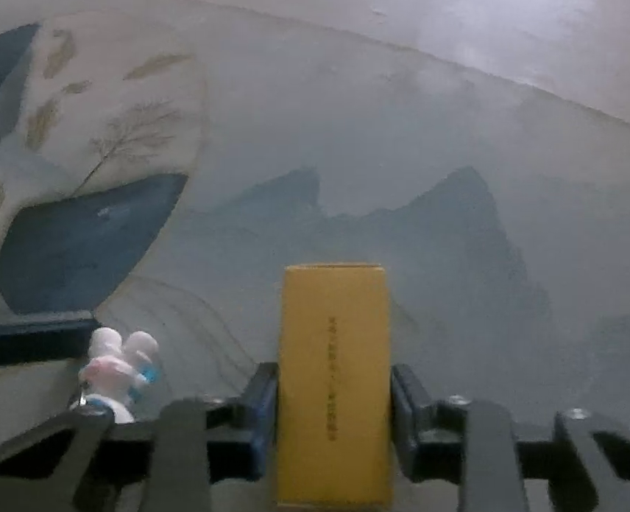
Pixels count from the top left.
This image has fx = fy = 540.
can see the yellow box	Yes
